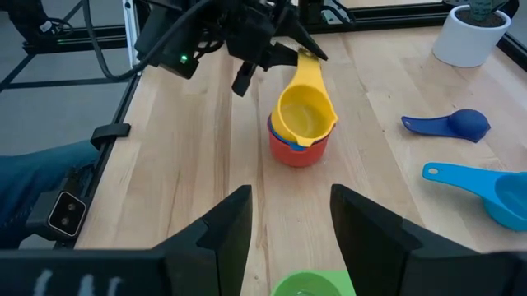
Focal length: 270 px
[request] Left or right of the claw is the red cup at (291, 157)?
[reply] That's right.
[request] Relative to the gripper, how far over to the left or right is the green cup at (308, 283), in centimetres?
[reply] Roughly 3.1 cm right for the green cup at (308, 283).
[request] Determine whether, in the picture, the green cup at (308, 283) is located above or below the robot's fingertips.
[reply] The green cup at (308, 283) appears below the robot's fingertips in the picture.
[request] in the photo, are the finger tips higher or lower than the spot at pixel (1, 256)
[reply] In the photo, the finger tips appear higher than the spot at pixel (1, 256).
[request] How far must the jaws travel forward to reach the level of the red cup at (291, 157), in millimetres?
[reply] 226 mm ahead.
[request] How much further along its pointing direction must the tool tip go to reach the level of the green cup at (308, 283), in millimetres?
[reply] About 96 mm, forward only.
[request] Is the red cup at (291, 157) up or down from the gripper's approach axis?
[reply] In the gripper's own frame, pointing straight at the red cup at (291, 157) requires the gripper to move down.
